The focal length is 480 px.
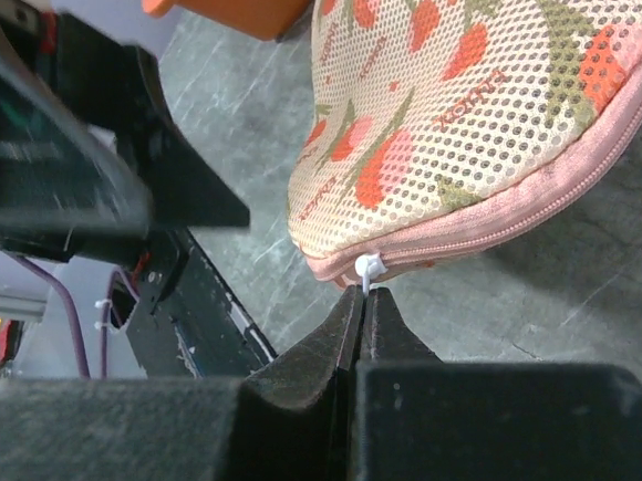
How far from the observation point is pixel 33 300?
2.624 feet

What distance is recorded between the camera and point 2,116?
0.176 metres

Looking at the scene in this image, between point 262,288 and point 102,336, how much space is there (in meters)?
0.288

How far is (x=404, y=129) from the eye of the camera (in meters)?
0.144

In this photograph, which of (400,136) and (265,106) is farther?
(265,106)

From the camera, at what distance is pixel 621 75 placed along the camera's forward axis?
0.100 metres

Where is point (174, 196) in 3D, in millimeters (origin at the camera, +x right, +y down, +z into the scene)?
(-76, -24, 266)

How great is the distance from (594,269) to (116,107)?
0.250 m

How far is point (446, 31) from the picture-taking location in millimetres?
151

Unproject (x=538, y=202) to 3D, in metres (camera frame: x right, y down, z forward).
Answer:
(0.052, -0.009, 0.109)

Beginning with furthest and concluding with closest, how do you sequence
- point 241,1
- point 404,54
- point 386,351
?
point 241,1 > point 404,54 > point 386,351

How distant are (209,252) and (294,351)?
1.175ft

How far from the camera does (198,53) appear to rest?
0.605 meters

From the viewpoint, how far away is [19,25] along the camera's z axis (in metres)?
0.220

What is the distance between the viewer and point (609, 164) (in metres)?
0.104

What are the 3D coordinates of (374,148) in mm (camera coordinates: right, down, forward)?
(18, -30, 153)

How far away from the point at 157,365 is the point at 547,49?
416 mm

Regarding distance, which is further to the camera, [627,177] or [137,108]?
[137,108]

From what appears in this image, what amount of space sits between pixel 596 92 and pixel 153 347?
44.0 centimetres

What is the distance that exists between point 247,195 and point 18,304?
551 mm

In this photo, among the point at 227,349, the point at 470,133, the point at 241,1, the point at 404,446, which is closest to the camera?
the point at 404,446

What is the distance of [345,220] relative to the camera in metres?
0.145

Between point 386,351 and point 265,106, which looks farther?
point 265,106
